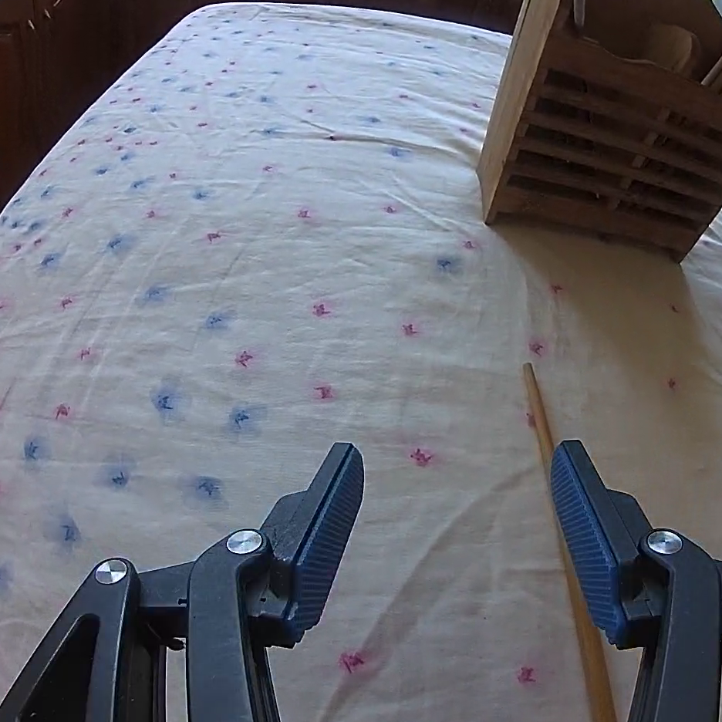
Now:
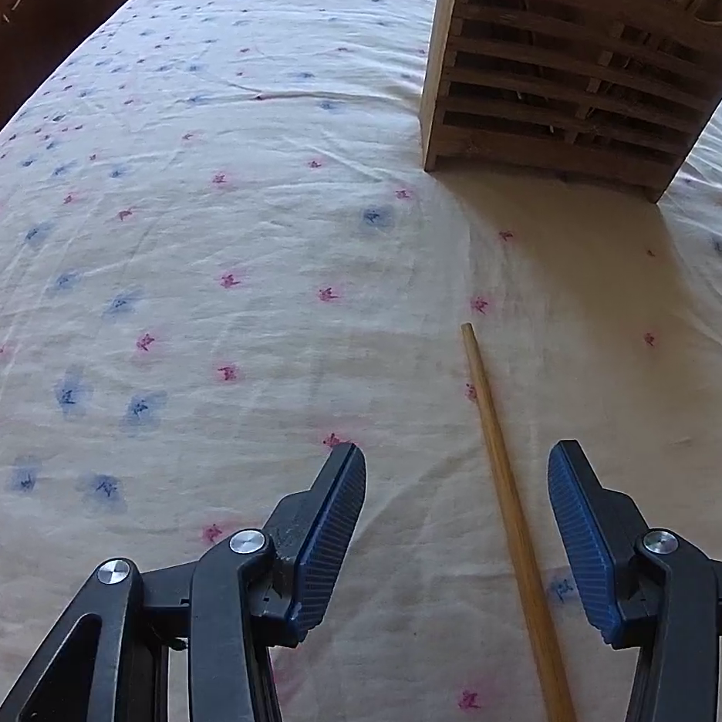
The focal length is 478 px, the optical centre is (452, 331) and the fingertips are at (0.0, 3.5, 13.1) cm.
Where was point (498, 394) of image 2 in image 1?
[552, 423]
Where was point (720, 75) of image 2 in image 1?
out of view
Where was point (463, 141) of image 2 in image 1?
[522, 201]
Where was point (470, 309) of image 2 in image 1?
[528, 351]
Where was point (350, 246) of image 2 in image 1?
[427, 288]
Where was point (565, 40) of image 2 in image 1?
[618, 121]
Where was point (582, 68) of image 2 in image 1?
[630, 145]
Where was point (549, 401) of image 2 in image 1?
[592, 431]
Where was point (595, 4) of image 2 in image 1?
[649, 93]
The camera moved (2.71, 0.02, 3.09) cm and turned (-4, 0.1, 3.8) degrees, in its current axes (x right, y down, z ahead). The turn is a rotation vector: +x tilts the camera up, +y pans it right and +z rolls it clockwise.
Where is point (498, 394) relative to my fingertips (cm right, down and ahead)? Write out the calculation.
Match in image 1: (552, 423)
Lens distortion: small
Without the rotation = (552, 423) rotated by (4, -0.1, -3.8) degrees = (555, 382)
Disparity in x = 555 - 498 = 57 px
Pixels from centre = 555 - 452 = 103 px
Depth = (focal length × move right - pixels from centre × move ahead) / disparity = (478 × 2.71 - 103 × 3.09) / 57 = (1295.38 - 318.27) / 57 = 977.11 / 57 = 17.1 cm
Right of the camera = (x - centre x) × depth / focal length = (498 - 452) × 17.1 / 478 = 1.6 cm
Down from the camera = (y - centre y) × depth / focal length = (394 - 331) × 17.1 / 478 = 2.3 cm
From the fingertips = (right, down, depth) - fingertips = (1.6, 2.3, 17.1) - (0.0, 3.5, 13.1) = (1.6, -1.2, 4.0) cm
If I closed now, would that point be between the fingertips? no
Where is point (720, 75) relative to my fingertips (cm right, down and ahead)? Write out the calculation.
Match in image 1: out of view, so can't triangulate
Estimated depth ≈ 18.4 cm
Right of the camera ≈ 13.3 cm
Down from the camera ≈ -12.7 cm
From the fingertips = (right, down, depth) - fingertips = (13.3, -12.7, 18.4) - (0.0, 3.5, 13.1) = (13.3, -16.2, 5.3) cm
If I closed now, would that point be between the fingertips? no
